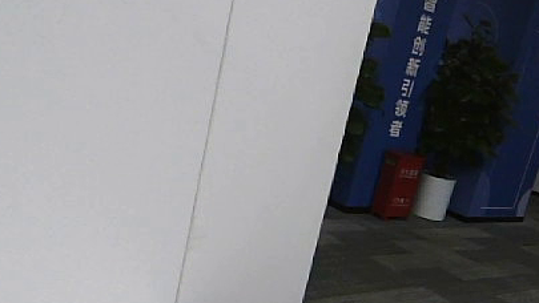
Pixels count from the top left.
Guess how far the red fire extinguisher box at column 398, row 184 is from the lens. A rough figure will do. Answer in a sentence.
The red fire extinguisher box at column 398, row 184 appears at a camera distance of 5707 mm.
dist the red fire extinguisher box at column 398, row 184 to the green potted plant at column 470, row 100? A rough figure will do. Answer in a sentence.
The distance separating the red fire extinguisher box at column 398, row 184 and the green potted plant at column 470, row 100 is roughly 934 mm.
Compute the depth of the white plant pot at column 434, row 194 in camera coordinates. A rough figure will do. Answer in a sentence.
Relative to the camera, the white plant pot at column 434, row 194 sits at a depth of 6004 mm.
